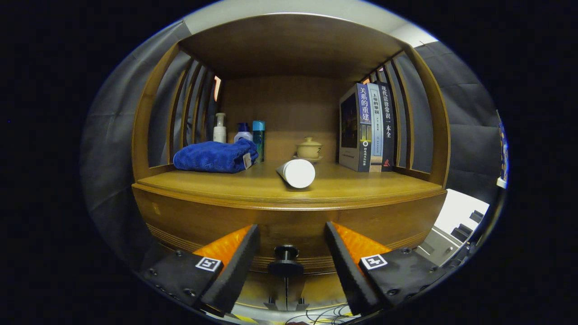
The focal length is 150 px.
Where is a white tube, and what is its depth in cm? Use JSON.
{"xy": [297, 173], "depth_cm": 19.5}
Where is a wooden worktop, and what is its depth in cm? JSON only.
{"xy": [361, 187], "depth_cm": 20.7}
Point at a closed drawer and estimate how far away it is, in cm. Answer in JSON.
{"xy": [289, 225], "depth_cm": 15.6}
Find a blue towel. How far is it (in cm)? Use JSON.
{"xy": [214, 156], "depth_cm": 29.3}
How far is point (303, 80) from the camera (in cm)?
50.8
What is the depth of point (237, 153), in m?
0.33
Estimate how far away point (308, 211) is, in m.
0.15
